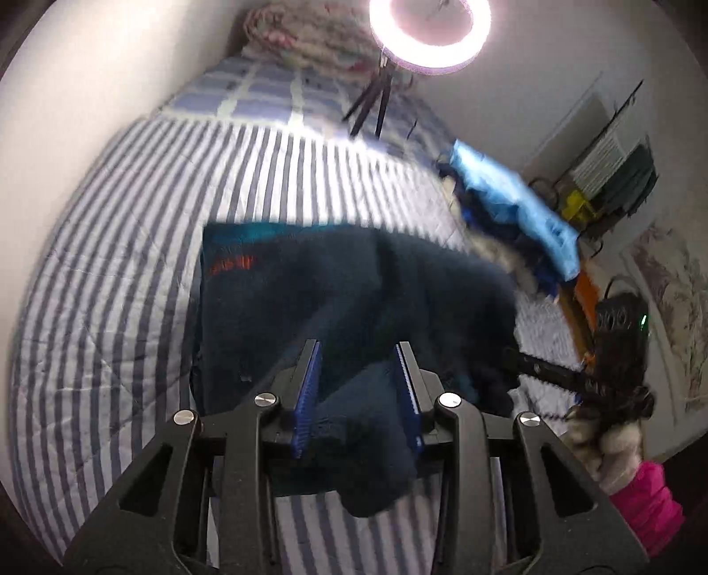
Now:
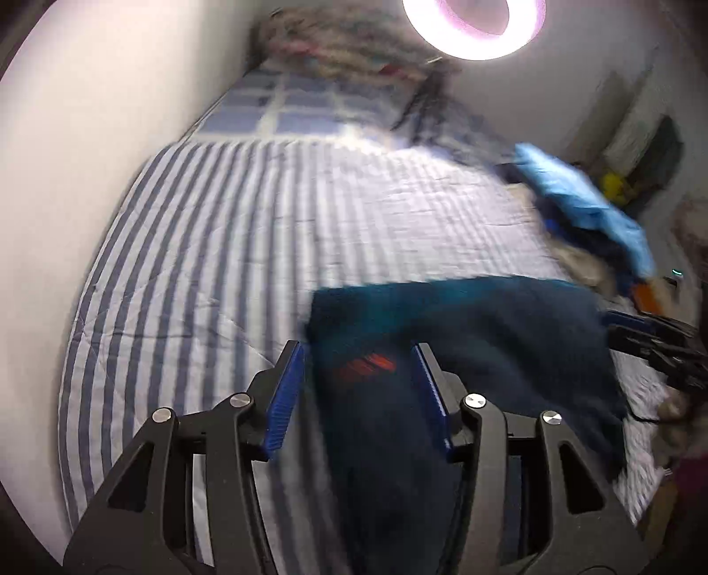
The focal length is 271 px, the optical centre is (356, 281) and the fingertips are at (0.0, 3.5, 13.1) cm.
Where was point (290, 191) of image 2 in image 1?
[226, 164]
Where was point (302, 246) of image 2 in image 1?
[221, 204]
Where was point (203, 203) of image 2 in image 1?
[157, 166]
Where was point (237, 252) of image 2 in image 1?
[174, 203]
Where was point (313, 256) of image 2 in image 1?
[229, 212]
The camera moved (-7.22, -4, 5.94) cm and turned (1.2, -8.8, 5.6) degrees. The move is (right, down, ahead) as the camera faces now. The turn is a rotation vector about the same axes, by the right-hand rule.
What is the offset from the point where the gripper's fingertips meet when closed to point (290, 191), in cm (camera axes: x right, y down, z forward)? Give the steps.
In image 1: (226, 164)
Lens distortion: too large to triangulate
Estimated depth ~ 30.3 cm
Right of the camera ~ -7.8 cm
Down from the camera ~ -10.6 cm
From the fingertips = (right, down, depth) - fingertips = (-7.8, -10.6, 30.3) - (0.0, 3.5, 13.1) = (-7.8, -14.1, 17.2) cm
Would the fingertips close on that exact spot? no
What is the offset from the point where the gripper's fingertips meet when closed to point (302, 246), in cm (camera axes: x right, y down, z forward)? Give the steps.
In image 1: (221, 204)
Lens distortion: too large to triangulate
Estimated depth ~ 25.7 cm
Right of the camera ~ -5.3 cm
Down from the camera ~ -3.3 cm
From the fingertips = (right, down, depth) - fingertips = (-5.3, -3.3, 25.7) - (0.0, 3.5, 13.1) = (-5.3, -6.8, 12.6) cm
Would the fingertips close on that exact spot? no
